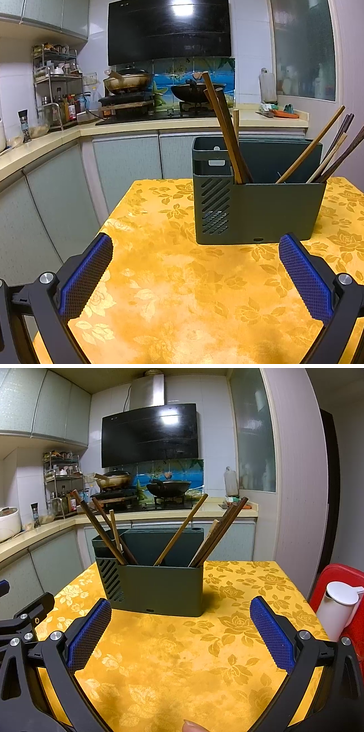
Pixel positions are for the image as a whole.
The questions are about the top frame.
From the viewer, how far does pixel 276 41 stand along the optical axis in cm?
110.8

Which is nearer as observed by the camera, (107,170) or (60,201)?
(60,201)

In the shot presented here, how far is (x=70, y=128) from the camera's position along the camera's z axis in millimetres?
1125

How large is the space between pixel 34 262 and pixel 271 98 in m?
1.615

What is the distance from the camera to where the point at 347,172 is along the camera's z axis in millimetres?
693

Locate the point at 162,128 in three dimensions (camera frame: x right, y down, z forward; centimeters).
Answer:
(-9.4, -25.4, 95.6)

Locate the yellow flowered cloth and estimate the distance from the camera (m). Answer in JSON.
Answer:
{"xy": [181, 308], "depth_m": 0.225}

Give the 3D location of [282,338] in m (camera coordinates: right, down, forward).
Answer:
(0.110, 0.179, 0.163)

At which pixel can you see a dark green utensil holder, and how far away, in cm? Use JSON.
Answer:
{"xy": [262, 210], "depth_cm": 29.2}

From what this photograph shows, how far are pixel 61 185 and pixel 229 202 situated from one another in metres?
0.843

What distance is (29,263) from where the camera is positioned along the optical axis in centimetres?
58.0

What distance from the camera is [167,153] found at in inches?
39.70

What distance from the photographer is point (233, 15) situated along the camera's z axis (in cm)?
110.7

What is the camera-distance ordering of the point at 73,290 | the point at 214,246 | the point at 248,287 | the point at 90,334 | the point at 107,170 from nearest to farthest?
the point at 73,290 < the point at 90,334 < the point at 248,287 < the point at 214,246 < the point at 107,170

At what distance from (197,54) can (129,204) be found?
3.722 ft

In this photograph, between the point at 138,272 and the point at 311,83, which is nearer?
the point at 138,272

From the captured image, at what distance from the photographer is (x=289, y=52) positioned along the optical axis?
38.10 inches

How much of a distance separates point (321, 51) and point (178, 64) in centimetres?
96.9

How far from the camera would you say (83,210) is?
1.048m
